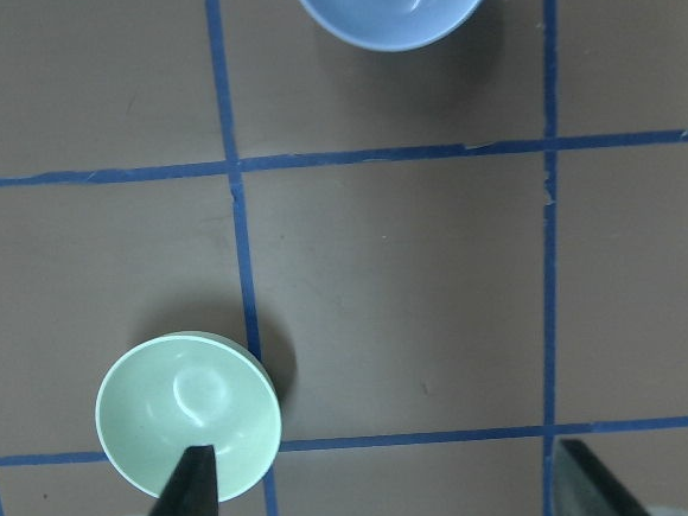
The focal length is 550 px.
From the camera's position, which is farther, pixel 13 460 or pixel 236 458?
pixel 13 460

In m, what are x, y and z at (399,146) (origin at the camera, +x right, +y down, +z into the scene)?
(0.042, -0.085, 0.417)

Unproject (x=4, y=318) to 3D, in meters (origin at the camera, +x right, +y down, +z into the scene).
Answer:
(-0.275, 0.049, 0.441)

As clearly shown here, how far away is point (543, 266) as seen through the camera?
439 mm

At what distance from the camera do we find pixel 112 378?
0.395 m

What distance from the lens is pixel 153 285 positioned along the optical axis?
17.24 inches

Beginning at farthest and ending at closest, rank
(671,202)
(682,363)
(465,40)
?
(682,363), (671,202), (465,40)

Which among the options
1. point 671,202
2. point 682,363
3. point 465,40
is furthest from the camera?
point 682,363

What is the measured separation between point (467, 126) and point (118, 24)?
0.267 meters

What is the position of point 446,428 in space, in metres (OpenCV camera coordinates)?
(0.087, 0.145, 0.469)

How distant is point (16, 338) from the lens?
0.445 metres

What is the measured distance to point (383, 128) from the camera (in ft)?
1.359

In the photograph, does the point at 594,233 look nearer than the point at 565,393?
Yes

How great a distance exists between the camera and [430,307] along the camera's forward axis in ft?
1.460

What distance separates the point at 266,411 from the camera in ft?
1.410

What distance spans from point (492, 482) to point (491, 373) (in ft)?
0.336

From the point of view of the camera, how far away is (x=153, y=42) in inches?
15.70

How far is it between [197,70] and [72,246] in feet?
0.552

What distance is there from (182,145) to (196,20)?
0.294 feet

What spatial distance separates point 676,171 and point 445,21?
0.722 ft

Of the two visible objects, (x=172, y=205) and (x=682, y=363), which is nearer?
(x=172, y=205)

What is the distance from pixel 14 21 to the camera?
39.4 centimetres

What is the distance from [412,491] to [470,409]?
0.299ft
